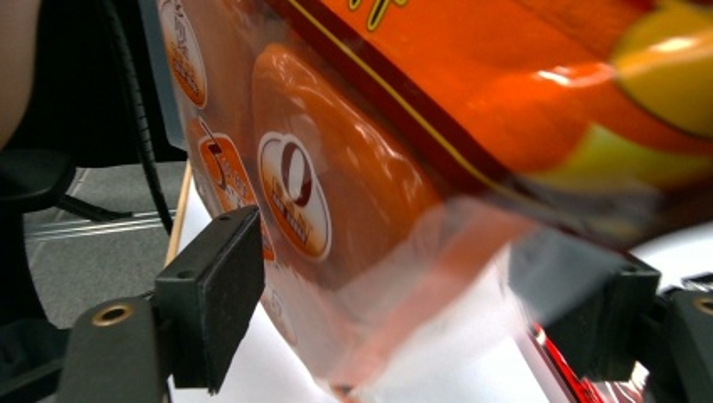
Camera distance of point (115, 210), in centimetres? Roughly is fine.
131 cm

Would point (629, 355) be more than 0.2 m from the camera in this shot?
no

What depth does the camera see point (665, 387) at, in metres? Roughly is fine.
0.07 m

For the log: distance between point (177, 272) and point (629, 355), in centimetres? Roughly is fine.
10 cm

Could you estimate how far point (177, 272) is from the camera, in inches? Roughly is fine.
3 in

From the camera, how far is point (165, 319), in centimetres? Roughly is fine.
7 cm

